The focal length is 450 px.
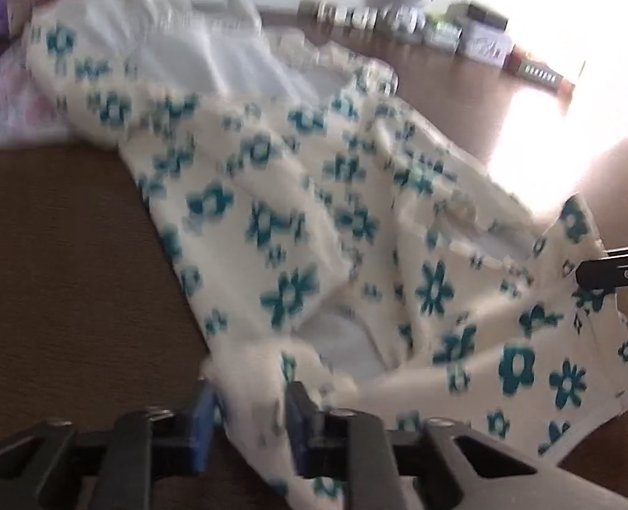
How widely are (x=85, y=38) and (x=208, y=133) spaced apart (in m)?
0.170

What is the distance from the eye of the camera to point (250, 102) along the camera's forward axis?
350mm

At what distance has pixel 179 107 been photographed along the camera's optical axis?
30.9cm

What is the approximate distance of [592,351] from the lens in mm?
228

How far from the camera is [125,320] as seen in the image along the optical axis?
23.3 centimetres

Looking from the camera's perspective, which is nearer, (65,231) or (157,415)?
(157,415)

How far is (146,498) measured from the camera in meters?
0.060

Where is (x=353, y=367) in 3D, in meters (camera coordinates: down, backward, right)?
(0.058, -0.231, 0.021)

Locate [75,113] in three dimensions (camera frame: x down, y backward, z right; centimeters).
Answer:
(-11.6, -30.9, -18.5)

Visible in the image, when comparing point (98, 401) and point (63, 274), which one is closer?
point (98, 401)

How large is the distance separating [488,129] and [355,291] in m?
0.374

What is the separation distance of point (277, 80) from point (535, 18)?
672mm

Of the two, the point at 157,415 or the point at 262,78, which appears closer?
the point at 157,415

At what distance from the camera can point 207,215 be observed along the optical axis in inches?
10.80

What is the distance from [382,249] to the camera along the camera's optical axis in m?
0.281

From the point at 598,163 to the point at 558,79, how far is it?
270 mm

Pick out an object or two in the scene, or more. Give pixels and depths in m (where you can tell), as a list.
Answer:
- small carton (487, 43): 0.697 m
- cream garment (310, 210)
- white garment (202, 47): 0.353 m
- pink cloth (6, 107): 0.319 m

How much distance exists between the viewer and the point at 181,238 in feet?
0.864
